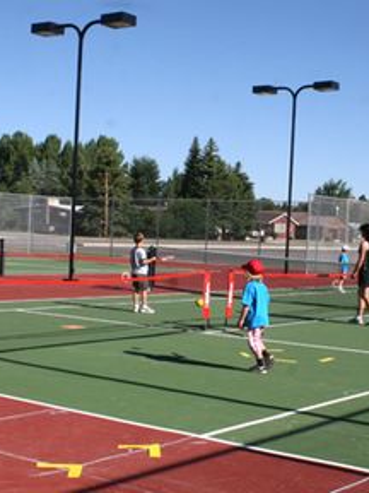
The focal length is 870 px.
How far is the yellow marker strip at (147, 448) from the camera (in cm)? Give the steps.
Edge pixels: (117, 447), (162, 447)
True size: about 38.3 cm
Size in the image = 162 - 117 = 45 px
Depth = focal length * true size / size in the image = 870 * 38.3 / 45 = 740.5 cm
